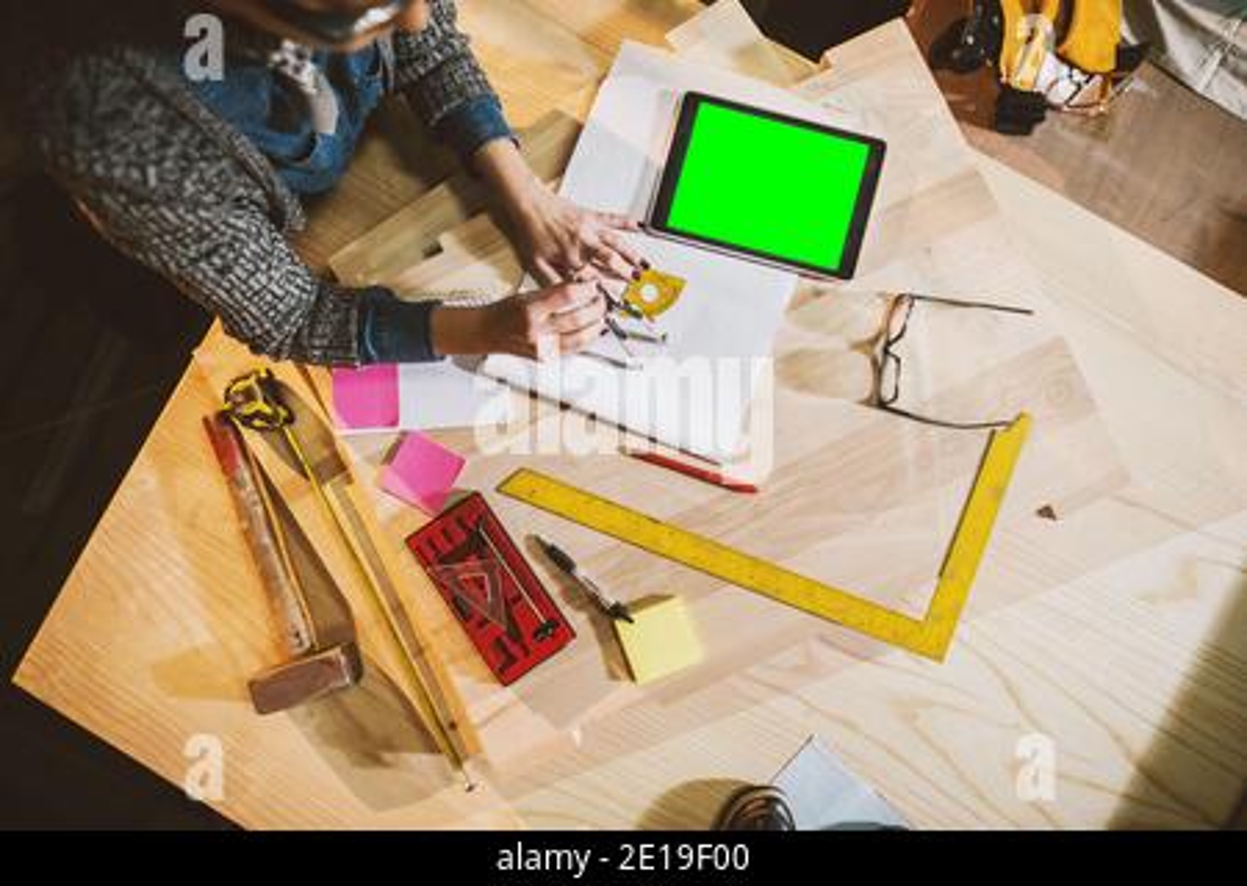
Q1. Next: overall length of the hammer.
A1. 0.33 metres.

Q2. check: width of the tool in red case @ (491,588) < 0.04 metres? (yes/no)
A2. No.

Q3. Estimate the physical length of the yellow measuring tool @ (788,580) from the picture.
A3. 0.52 metres.

Q4. Find the depth of the tool in red case @ (491,588).
A4. 1.29 metres.

Q5. Estimate depth: the hammer.
A5. 1.32 metres.

Q6. From where this photo was taken, how far away is the red pen?
A6. 1.31 metres.

Q7. Give me the depth of the yellow measuring tool @ (788,580).
A7. 1.29 metres.

Q8. longest dimension the green screen tablet @ (768,186)
A8. 0.23 metres.

